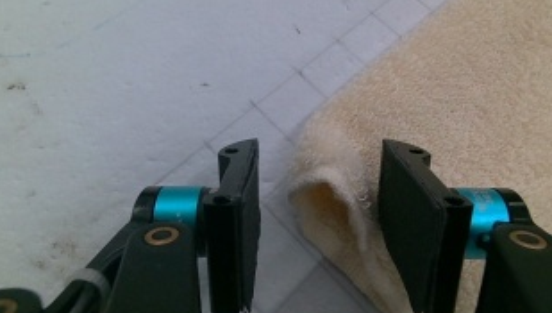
- Give me the depth of the spot at (29, 11). [mm] Tell me briefly.
- I'd say 128 mm.
- How far away does the spot at (542, 170) sit from the point where this was shot, in mm? Tell me briefly.
- Somewhere near 121 mm.
- The spot at (225, 242) — depth, in mm? Tell me briefly.
- The camera is 71 mm from the spot at (225, 242).
